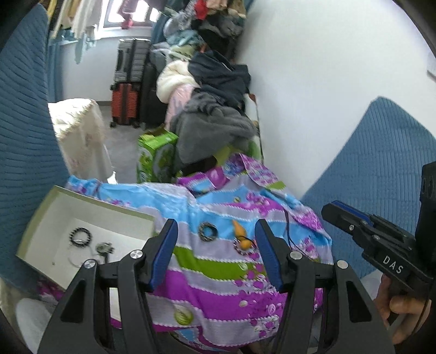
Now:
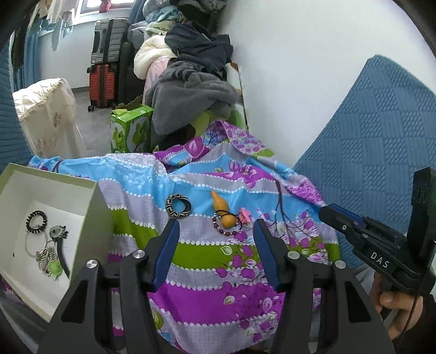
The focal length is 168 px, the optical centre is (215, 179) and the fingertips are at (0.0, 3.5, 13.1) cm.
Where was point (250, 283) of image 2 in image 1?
[260, 292]
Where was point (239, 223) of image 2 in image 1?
[253, 246]
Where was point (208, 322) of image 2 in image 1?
[227, 318]
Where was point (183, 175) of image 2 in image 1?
[211, 206]
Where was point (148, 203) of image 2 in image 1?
[185, 229]
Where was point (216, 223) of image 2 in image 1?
[236, 245]
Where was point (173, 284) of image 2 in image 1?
[203, 290]
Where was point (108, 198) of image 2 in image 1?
[151, 223]
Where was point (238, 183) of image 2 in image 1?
[254, 213]
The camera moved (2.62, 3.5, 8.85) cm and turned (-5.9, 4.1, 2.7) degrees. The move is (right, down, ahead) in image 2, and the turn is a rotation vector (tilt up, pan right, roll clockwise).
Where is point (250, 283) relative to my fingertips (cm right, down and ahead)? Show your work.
In image 1: (260, 292)
Lens distortion: too large to triangulate
Depth ≈ 24.1 cm
Right of the camera ≈ 5.9 cm
Down from the camera ≈ 17.6 cm
From the fingertips = (right, down, depth) − fingertips = (5.9, 17.6, 24.1) − (0.0, 3.5, 13.1) = (5.9, 14.1, 11.0) cm
Would the fingertips close on that exact spot? no
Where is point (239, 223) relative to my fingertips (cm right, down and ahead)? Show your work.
In image 1: (253, 246)
Lens distortion: small
With the camera's turn undone = (253, 246) rotated by (5.9, -4.1, -2.7) degrees = (242, 224)
Disparity in x = 242 − 239 = 3 px, too small to triangulate
Depth ≈ 31.2 cm
Right of the camera ≈ 4.4 cm
Down from the camera ≈ 8.5 cm
From the fingertips = (right, down, depth) − fingertips = (4.4, 8.5, 31.2) − (0.0, 3.5, 13.1) = (4.4, 5.0, 18.1) cm
Would the fingertips close on that exact spot? no
